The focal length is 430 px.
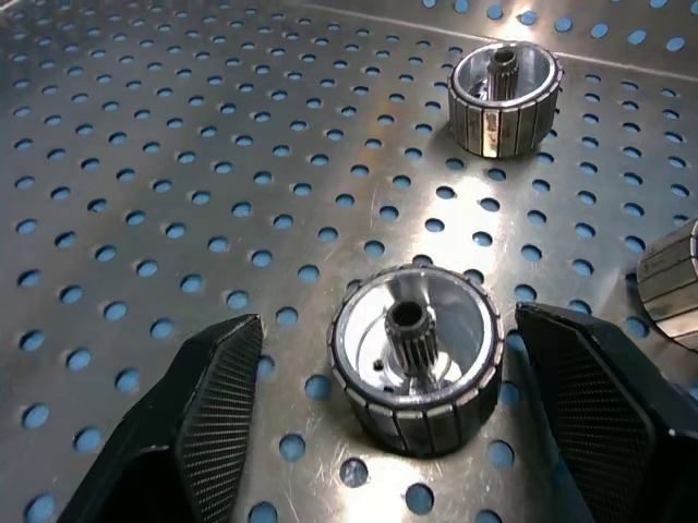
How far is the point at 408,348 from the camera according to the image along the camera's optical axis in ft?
0.273

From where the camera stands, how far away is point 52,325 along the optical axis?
12.1 cm

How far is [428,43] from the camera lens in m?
0.196

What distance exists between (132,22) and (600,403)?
10.08 inches

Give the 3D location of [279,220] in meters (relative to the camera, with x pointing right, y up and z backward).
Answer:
(-0.022, 0.014, -0.141)

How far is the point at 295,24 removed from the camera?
0.680 ft

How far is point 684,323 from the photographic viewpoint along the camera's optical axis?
0.342 ft

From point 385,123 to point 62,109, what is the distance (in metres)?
0.135

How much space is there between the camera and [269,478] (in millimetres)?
95

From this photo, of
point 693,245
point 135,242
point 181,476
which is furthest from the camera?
point 135,242

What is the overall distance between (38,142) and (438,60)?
167mm

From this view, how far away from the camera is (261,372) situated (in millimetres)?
110

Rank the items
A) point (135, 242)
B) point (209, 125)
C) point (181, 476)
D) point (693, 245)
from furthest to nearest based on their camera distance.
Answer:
point (209, 125)
point (135, 242)
point (693, 245)
point (181, 476)

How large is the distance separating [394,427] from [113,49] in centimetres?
21.6

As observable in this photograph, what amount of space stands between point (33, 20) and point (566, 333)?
282 millimetres

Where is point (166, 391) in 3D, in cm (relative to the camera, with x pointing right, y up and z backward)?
(-2.9, -2.1, -6.9)

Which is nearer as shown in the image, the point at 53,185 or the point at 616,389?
the point at 616,389

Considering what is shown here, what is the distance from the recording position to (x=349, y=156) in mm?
156

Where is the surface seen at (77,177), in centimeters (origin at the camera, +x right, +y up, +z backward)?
(-9.8, 3.2, -15.6)

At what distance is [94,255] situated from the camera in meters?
0.135

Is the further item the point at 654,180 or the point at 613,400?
the point at 654,180

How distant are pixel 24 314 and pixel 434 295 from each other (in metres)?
0.116

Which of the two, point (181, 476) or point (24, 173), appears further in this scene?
point (24, 173)
